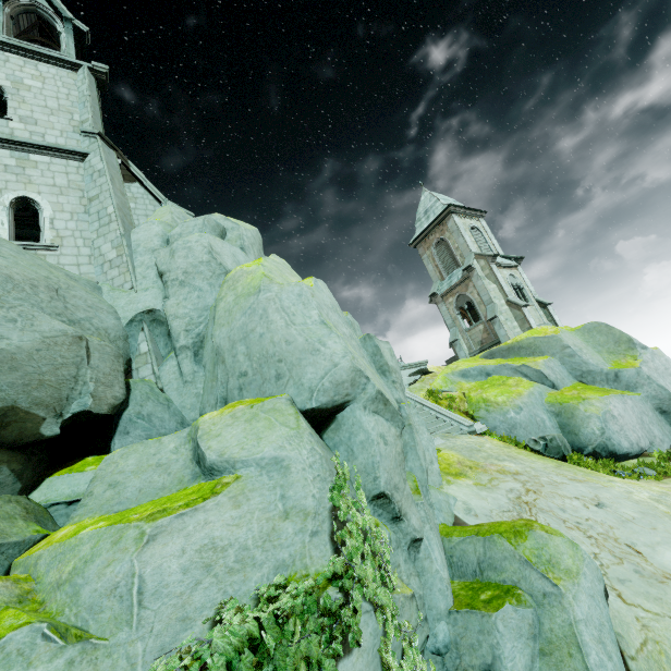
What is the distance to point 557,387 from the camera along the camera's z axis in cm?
1763

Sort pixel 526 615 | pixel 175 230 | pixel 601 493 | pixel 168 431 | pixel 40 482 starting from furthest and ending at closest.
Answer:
pixel 175 230 > pixel 601 493 > pixel 168 431 > pixel 40 482 > pixel 526 615

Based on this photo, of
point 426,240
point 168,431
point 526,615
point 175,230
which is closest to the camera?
point 526,615

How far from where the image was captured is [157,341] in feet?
33.4

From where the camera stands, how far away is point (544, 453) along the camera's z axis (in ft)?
41.1

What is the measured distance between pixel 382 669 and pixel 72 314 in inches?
357

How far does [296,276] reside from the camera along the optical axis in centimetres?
958

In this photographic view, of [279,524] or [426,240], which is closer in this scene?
[279,524]

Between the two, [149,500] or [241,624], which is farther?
[149,500]

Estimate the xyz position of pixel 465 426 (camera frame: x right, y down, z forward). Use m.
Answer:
(5.37, 3.75, 14.41)

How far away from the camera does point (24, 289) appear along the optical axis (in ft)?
24.2

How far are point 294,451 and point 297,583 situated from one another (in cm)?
152

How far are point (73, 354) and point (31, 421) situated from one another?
1.31 m

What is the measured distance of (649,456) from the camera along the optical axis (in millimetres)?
15113

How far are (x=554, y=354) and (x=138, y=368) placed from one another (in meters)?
20.1

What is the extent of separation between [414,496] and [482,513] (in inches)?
103

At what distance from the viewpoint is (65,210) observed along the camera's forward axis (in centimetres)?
1158

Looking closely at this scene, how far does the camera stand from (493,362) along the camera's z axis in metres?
21.0

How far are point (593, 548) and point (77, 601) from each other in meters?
9.06

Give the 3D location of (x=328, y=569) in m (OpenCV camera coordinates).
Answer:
(-0.08, 2.70, 4.04)

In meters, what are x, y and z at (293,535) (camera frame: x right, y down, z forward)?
(-0.52, 2.49, 4.36)

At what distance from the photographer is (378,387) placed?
259 inches

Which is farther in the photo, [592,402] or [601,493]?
[592,402]
